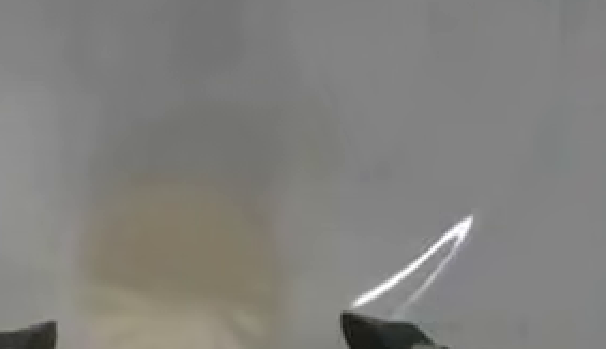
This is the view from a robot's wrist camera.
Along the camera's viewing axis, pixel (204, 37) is 26.9 centimetres out.
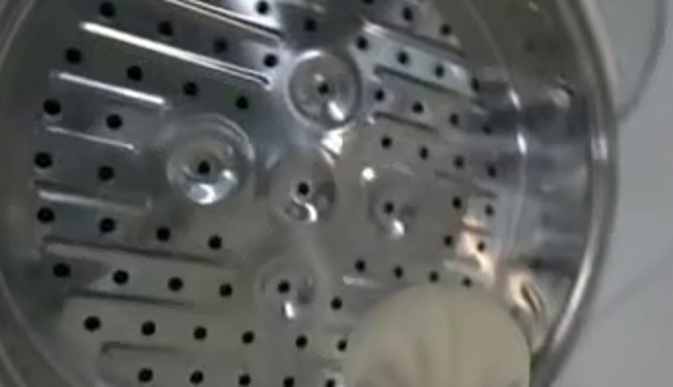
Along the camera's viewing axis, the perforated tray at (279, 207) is 33.1 centimetres out.
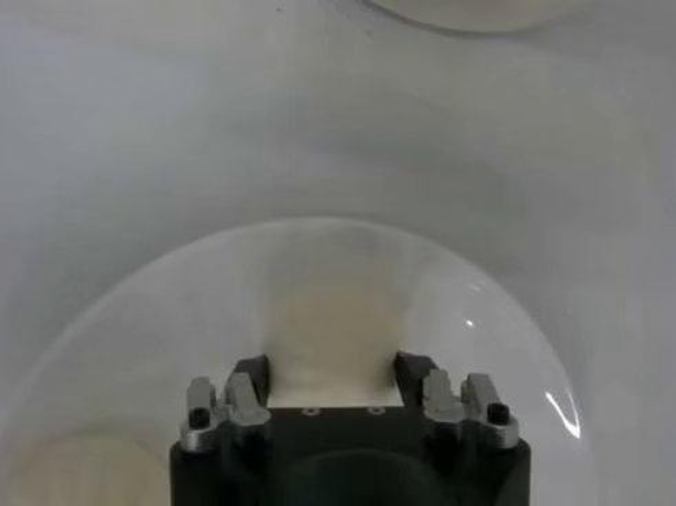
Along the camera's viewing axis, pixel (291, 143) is 24.3 centimetres out.
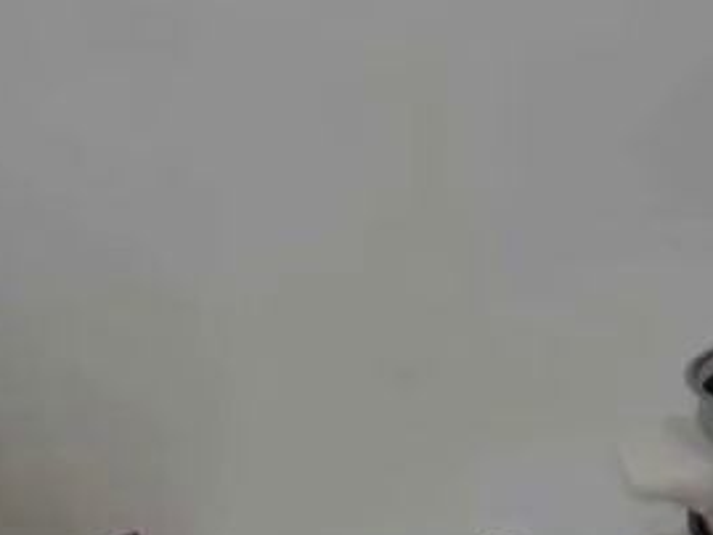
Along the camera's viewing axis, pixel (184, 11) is 75.3 centimetres out.
